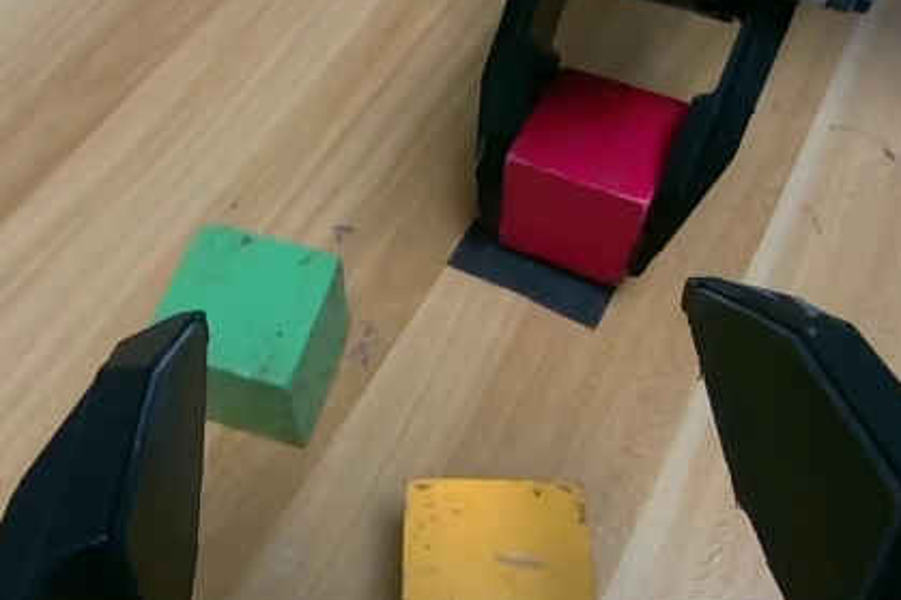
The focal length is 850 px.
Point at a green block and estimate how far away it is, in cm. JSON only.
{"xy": [256, 334], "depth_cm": 21.1}
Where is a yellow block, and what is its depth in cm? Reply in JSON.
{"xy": [497, 562], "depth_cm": 17.9}
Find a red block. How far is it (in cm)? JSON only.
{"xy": [585, 175], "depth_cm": 23.3}
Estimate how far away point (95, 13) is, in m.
0.338
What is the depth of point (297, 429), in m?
0.225
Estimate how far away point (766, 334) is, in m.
0.101
